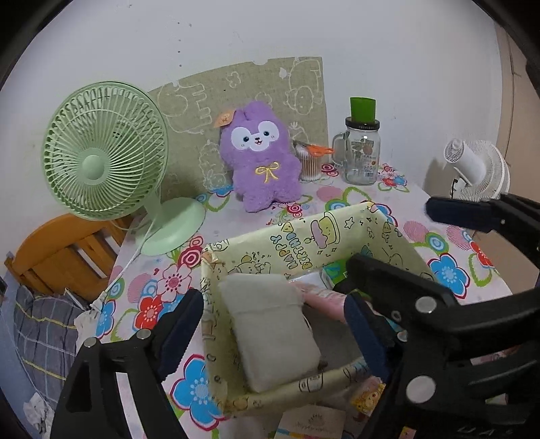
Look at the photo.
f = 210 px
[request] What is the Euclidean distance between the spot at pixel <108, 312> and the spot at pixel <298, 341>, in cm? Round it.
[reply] roughly 34 centimetres
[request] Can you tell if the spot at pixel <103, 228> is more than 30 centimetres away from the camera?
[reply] yep
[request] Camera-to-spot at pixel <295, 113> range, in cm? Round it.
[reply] roughly 42 centimetres
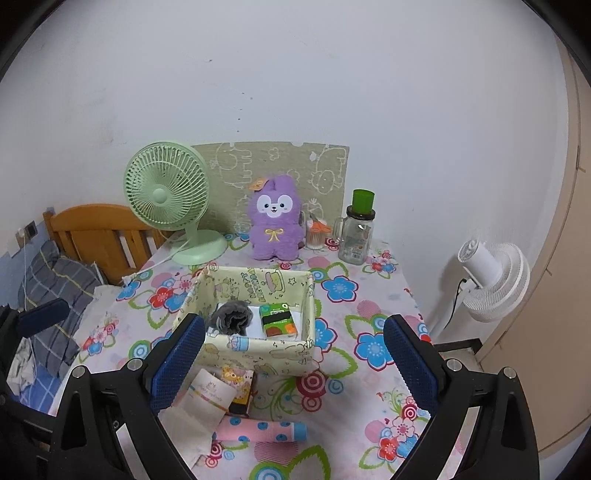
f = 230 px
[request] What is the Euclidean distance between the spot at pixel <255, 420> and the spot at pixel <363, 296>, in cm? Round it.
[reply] roughly 34 centimetres
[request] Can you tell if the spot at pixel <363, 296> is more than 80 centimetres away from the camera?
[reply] nope
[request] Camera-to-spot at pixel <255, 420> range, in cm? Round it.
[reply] roughly 24 centimetres
